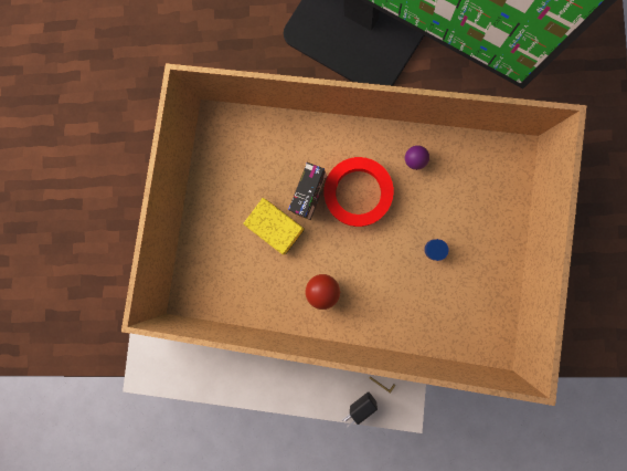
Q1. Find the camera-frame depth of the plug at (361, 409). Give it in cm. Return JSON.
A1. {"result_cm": 61.1}

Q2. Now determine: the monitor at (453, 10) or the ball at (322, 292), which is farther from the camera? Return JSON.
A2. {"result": "ball"}

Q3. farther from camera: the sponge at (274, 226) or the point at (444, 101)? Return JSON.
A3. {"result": "sponge at (274, 226)"}

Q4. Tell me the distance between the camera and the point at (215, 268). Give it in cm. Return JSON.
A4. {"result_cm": 67.6}

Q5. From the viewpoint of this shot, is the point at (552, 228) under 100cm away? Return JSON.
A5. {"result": true}

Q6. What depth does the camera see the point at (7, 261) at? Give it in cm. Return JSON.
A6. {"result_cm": 72.2}

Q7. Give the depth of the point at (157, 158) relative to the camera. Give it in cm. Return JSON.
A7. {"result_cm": 57.6}

